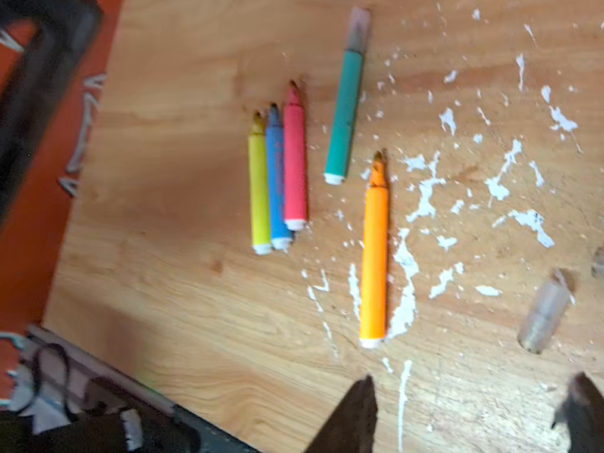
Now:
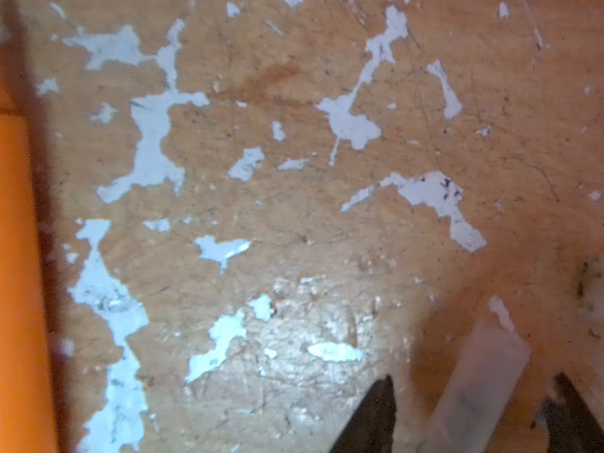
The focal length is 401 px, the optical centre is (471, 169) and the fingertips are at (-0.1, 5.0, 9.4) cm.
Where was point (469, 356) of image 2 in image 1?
[542, 292]
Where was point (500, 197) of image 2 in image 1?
[560, 221]
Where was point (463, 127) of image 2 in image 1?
[544, 189]
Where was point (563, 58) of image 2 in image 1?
[590, 156]
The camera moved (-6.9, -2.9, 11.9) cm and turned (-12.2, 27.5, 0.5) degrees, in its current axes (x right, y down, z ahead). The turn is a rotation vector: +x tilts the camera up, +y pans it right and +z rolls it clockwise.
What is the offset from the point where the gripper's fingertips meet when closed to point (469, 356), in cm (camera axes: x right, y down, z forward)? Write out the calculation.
In image 1: (542, 292)
Lens distortion: small
Without the rotation = (542, 292) rotated by (12.2, -27.5, -0.5) degrees = (346, 204)
Shift in y = 204 - 356 = -152 px
Pixels from centre = 204 - 169 = 35 px
Depth = (focal length · move down - pixels from centre · move ahead) / shift = (401 · (-2.9) - 35 · 11.9) / (-152) = (-1162.9 - 416.5) / (-152) = -1579.4 / (-152) = 10.4 cm
Right of the camera ≈ -0.1 cm
Down from the camera ≈ 4.5 cm
From the fingertips = (right, down, depth) - fingertips = (-0.1, 4.5, 10.4) - (-0.1, 5.0, 9.4) = (0.0, -0.5, 1.0) cm
Between the fingers? maybe
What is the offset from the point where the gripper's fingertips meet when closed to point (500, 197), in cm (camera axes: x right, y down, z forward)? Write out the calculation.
In image 1: (560, 221)
Lens distortion: small
Without the rotation = (560, 221) rotated by (12.2, -27.5, -0.5) degrees = (363, 134)
Shift in x = 363 - 500 = -137 px
Pixels from centre = 363 - 471 = -108 px
Depth = (focal length · move right - pixels from centre · move ahead) / shift = (401 · (-6.9) - (-108) · 11.9) / (-137) = (-2766.9 - (-1285.2)) / (-137) = -1481.7 / (-137) = 10.8 cm
Right of the camera = (x - centre x) · depth / focal length = (500 - 471) · 10.8 / 401 = 0.8 cm
Down from the camera = (y - centre y) · depth / focal length = (197 - 169) · 10.8 / 401 = 0.8 cm
From the fingertips = (right, down, depth) - fingertips = (0.8, 0.8, 10.8) - (-0.1, 5.0, 9.4) = (0.9, -4.2, 1.4) cm
Between the fingers? no
